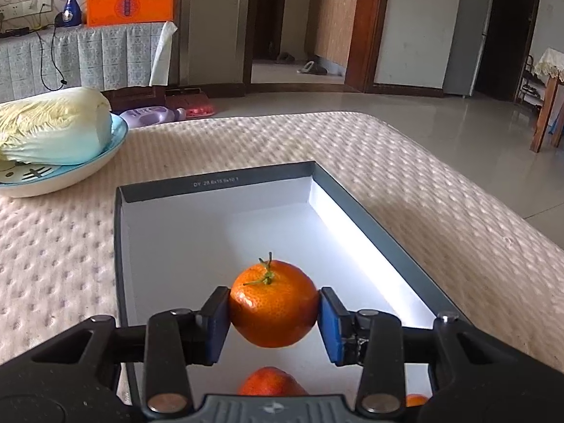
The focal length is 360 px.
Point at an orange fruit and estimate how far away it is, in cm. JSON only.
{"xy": [274, 299], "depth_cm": 13.3}
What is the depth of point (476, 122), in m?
2.468
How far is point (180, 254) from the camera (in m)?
0.258
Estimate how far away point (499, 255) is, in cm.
29.4
